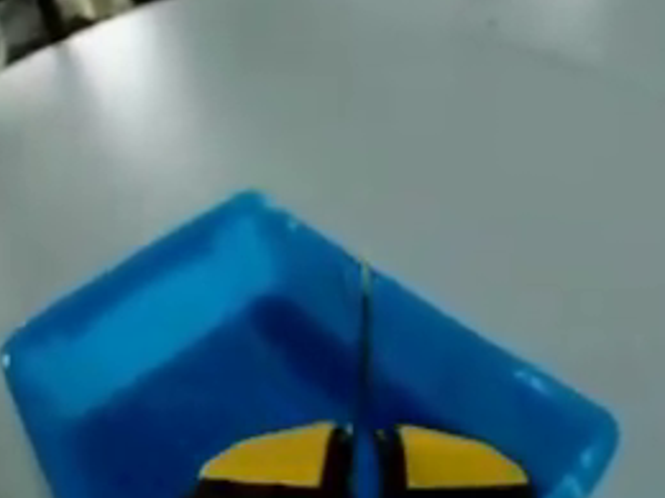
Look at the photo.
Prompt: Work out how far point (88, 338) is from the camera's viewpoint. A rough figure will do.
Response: 194 millimetres

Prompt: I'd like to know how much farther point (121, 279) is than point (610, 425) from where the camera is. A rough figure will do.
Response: 77 millimetres

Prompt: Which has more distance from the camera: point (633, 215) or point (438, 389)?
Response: Point (633, 215)

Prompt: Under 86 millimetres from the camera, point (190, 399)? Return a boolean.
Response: False

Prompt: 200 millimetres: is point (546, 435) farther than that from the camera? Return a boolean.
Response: False

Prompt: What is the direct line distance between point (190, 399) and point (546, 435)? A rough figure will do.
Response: 136 millimetres

